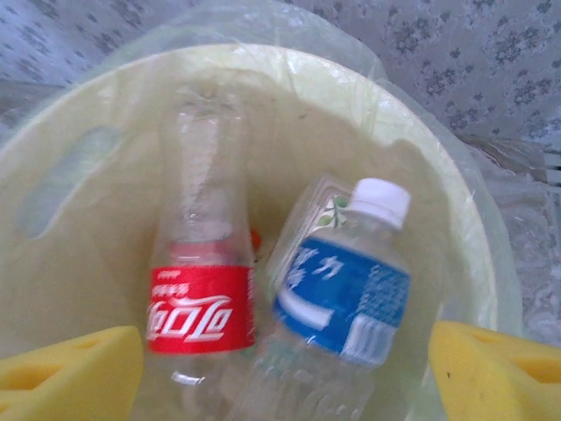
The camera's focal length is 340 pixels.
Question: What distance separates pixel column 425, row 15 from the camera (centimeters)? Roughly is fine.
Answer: It's about 37cm away.

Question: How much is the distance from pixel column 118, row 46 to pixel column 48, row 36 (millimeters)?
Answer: Best guess: 104mm.

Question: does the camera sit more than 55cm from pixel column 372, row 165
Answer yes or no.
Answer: no

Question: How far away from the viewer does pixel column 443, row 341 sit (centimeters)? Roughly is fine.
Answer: 9cm, roughly.

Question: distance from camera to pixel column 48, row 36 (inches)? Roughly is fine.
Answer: It's about 19in away.

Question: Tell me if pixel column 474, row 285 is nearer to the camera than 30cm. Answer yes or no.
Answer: yes

